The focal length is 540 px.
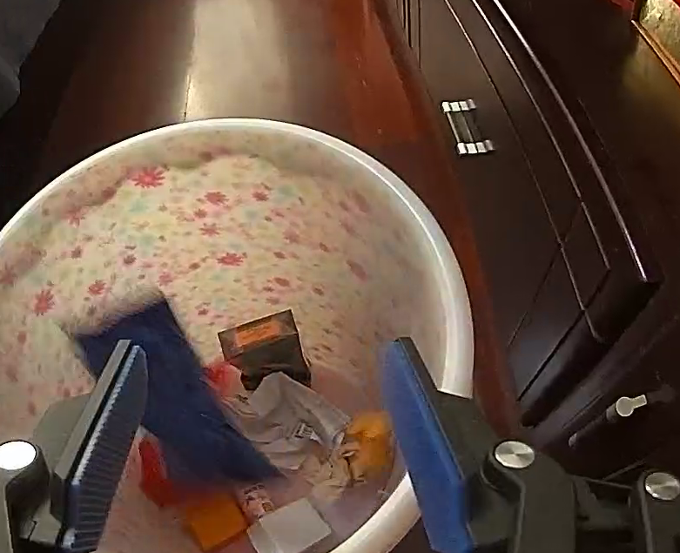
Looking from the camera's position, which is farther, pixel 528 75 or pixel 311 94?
pixel 311 94

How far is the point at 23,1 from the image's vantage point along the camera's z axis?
75.8cm

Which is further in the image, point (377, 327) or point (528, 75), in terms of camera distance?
point (528, 75)

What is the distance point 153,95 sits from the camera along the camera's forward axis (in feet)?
3.096

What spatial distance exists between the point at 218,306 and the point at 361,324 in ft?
0.340

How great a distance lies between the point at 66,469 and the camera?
74mm

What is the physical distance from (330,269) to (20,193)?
743 mm

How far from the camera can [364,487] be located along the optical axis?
366 millimetres

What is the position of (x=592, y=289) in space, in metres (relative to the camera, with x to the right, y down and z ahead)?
(0.164, 0.012, 0.319)

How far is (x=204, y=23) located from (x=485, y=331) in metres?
0.901

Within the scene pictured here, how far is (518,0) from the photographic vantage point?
1.323 ft

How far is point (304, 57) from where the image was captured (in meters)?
0.972

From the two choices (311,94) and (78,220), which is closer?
(78,220)

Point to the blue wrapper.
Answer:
(175, 400)

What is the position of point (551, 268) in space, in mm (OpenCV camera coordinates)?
(163, -3, 389)

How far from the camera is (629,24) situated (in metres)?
0.383

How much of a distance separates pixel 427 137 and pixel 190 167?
0.630 meters

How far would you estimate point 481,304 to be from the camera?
64.0 cm
